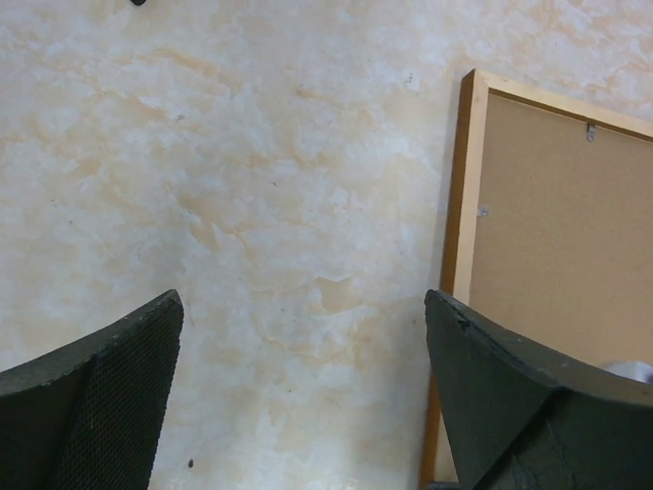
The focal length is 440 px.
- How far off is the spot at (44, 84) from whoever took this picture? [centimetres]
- ~31.6 cm
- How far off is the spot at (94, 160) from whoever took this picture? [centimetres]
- ~31.8 cm
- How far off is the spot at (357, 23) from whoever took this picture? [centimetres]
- ~39.2 cm
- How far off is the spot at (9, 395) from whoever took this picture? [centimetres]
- ~6.1 cm
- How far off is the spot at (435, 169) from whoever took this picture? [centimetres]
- ~39.2 cm
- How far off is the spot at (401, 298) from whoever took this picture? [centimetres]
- ~36.6 cm
